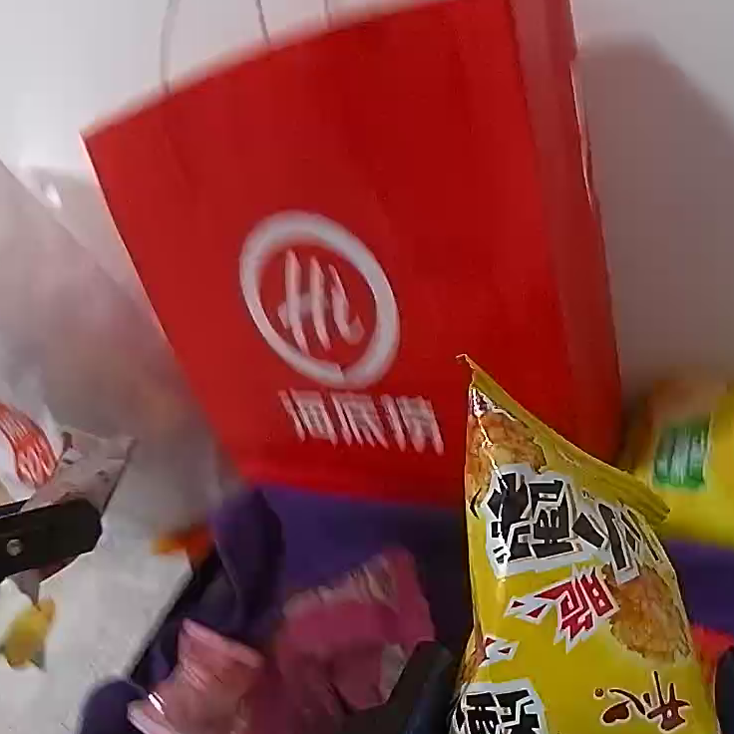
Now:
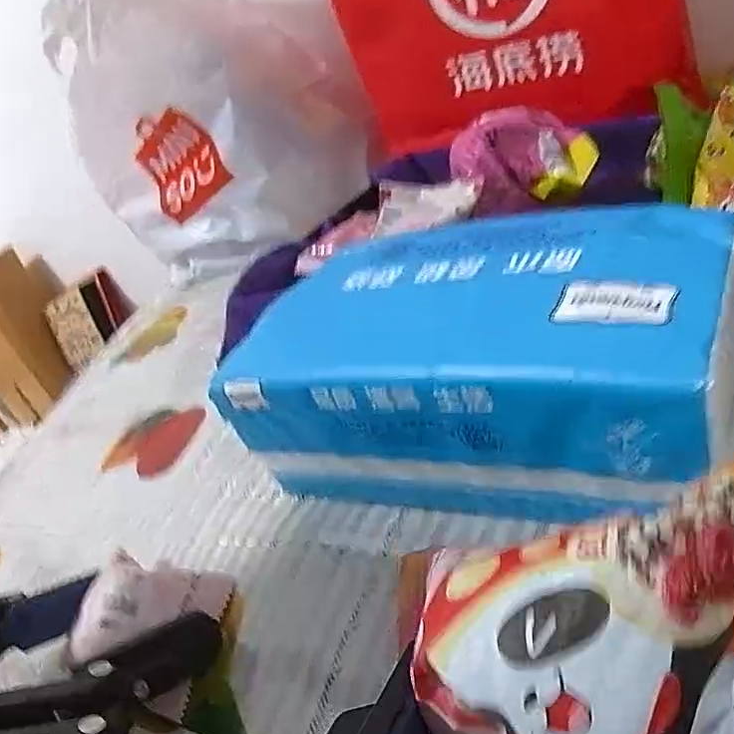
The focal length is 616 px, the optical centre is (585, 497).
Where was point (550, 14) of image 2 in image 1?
[397, 373]
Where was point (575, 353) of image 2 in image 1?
out of view
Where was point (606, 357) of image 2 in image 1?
out of view
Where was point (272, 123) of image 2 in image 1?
[102, 428]
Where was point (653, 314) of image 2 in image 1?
out of view
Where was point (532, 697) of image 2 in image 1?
out of view
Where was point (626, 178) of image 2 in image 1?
hidden
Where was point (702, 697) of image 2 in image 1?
out of view
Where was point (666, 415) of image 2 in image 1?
out of view
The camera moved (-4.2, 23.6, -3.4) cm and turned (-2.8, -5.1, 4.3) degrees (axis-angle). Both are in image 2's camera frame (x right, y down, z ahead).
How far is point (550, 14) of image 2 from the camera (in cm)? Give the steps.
Match in image 1: (397, 373)
Lens distortion: too large to triangulate
Estimated depth ≈ 29.2 cm
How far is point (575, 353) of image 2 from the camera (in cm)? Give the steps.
Match in image 1: out of view, so can't triangulate
Estimated depth ≈ 12.5 cm
